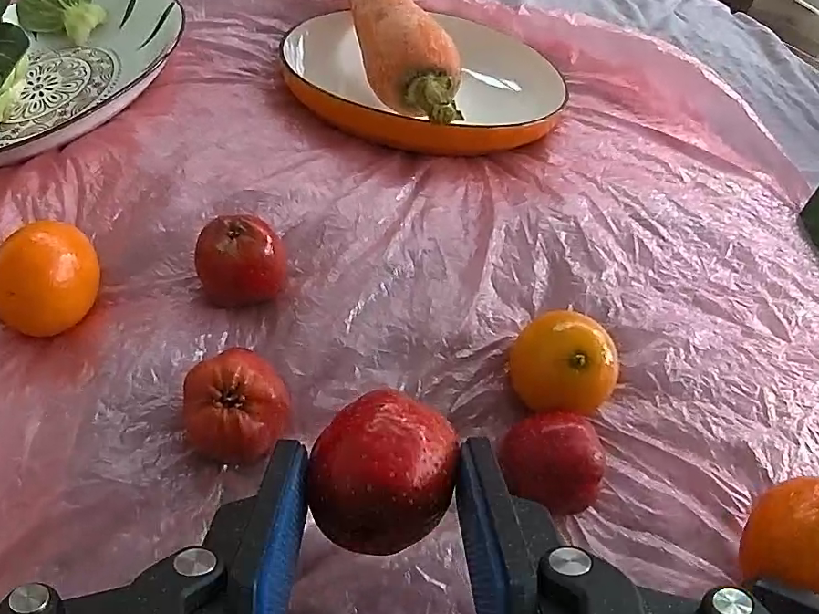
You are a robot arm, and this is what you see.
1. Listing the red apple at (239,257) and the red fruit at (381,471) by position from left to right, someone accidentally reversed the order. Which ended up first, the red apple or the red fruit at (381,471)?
the red fruit
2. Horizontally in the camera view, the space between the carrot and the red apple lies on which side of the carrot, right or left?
left
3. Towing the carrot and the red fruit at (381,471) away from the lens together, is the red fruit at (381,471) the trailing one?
yes
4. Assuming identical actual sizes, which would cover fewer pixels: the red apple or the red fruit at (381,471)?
the red apple
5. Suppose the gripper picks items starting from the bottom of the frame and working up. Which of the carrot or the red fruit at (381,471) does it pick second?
the carrot
